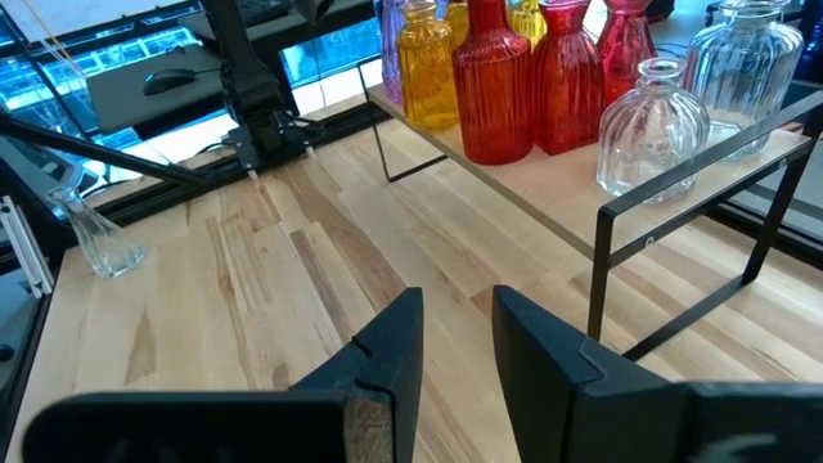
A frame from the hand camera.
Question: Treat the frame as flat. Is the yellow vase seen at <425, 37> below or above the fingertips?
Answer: above

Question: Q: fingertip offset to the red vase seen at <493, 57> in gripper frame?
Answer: right by 1.7 inches / up by 2.7 inches / forward by 9.1 inches

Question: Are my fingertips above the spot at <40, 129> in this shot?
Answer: no

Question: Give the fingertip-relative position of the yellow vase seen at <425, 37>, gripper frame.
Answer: left by 0.2 inches / up by 3.5 inches / forward by 12.3 inches

